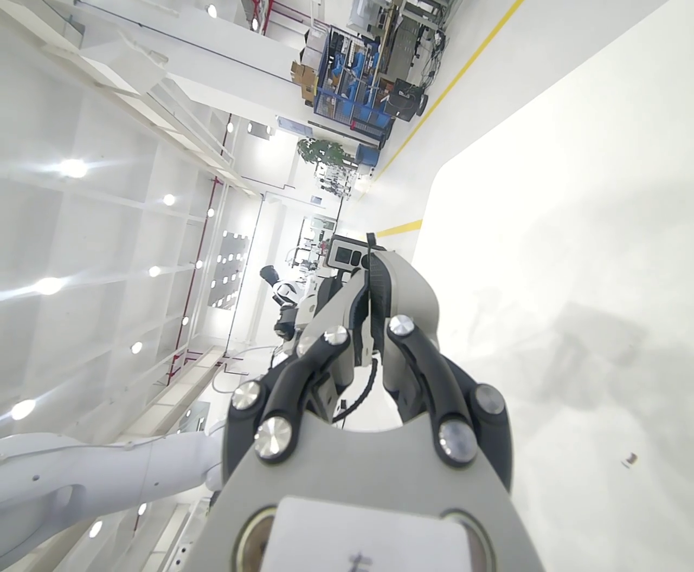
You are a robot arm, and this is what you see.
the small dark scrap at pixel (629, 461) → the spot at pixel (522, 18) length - 8 feet
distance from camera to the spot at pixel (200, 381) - 20 feet
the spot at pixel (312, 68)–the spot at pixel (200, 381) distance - 24 feet
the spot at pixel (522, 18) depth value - 5 feet
